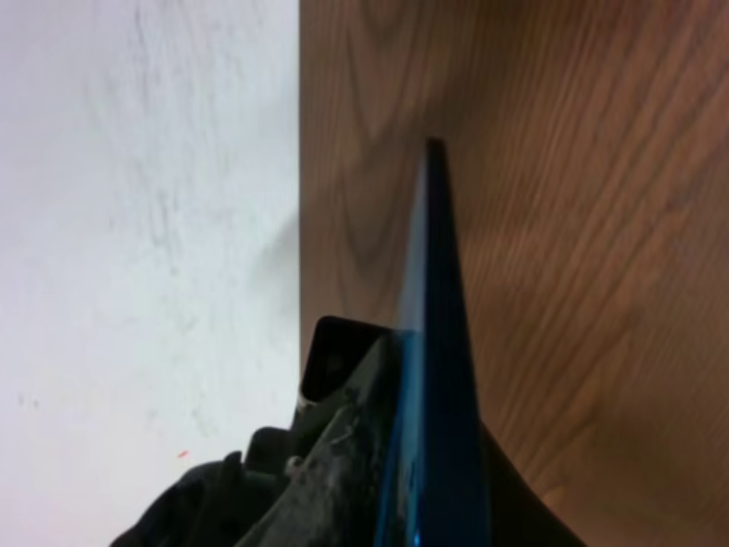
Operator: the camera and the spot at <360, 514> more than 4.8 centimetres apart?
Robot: yes
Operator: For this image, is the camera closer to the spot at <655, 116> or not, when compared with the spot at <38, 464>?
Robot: yes
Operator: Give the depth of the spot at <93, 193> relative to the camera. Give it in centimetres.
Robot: It's 38.6 centimetres away.
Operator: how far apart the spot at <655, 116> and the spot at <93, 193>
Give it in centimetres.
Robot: Roughly 38.6 centimetres in a straight line.
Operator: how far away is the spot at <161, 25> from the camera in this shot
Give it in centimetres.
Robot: About 36.5 centimetres from the camera.
